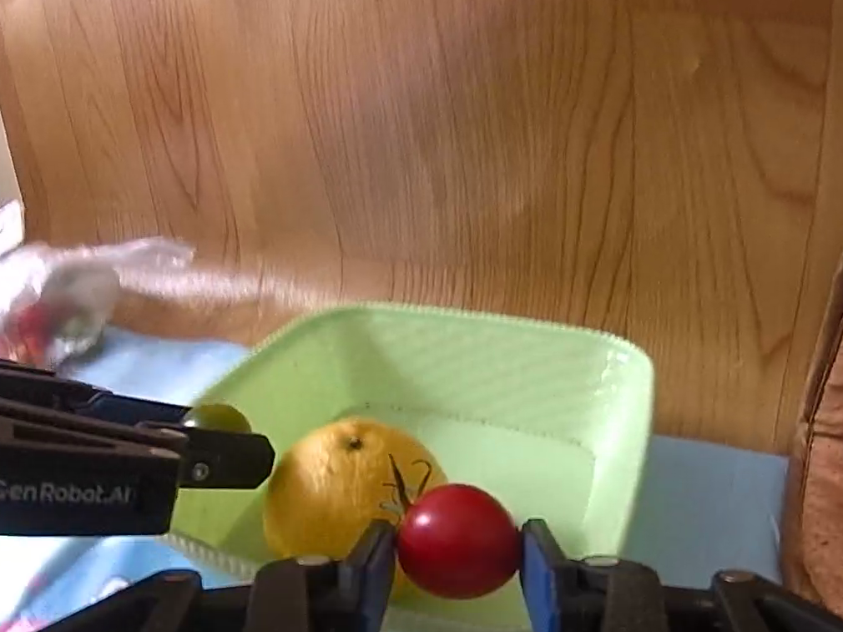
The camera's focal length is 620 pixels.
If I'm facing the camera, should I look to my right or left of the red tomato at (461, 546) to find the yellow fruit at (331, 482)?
right
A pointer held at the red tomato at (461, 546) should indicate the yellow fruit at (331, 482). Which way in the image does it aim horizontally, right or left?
left
